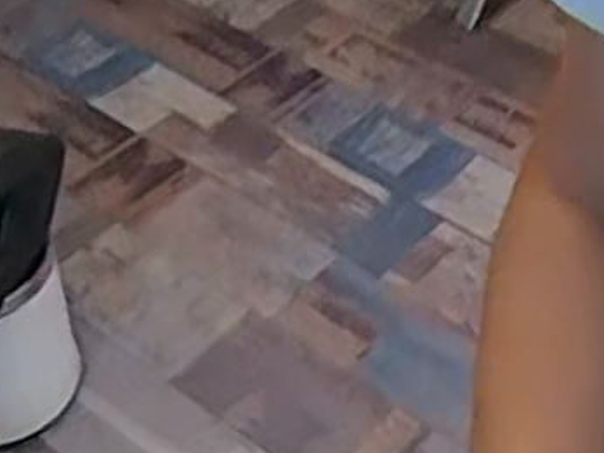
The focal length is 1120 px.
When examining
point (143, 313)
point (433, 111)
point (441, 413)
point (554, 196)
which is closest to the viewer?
point (554, 196)

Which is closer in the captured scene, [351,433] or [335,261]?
[351,433]

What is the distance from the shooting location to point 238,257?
1.858 metres

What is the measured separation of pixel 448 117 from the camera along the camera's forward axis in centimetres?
215.6

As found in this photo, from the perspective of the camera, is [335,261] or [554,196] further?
[335,261]

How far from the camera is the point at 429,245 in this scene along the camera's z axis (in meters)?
1.879

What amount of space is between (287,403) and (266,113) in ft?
2.227

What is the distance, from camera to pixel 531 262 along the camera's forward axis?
38.1 centimetres

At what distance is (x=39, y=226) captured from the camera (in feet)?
4.860

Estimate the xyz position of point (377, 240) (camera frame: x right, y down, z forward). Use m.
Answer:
(0.127, 0.023, 1.879)

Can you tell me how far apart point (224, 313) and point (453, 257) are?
386mm

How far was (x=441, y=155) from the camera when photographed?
6.725 feet

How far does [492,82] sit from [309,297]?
2.248ft

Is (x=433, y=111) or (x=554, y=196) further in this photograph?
(x=433, y=111)

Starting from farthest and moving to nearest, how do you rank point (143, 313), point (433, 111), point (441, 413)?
point (433, 111), point (143, 313), point (441, 413)

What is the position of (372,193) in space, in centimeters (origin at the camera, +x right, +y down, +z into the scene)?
(12.3, -5.8, 195.1)

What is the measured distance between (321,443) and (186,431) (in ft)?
0.631

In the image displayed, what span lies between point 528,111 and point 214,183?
633 millimetres

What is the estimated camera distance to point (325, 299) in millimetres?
1794

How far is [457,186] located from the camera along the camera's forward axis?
6.442 ft

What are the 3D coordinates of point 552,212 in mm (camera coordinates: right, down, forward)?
(86, -5, 378)

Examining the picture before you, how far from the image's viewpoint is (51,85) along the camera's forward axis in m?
2.171

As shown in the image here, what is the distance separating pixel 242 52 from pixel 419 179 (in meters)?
0.540
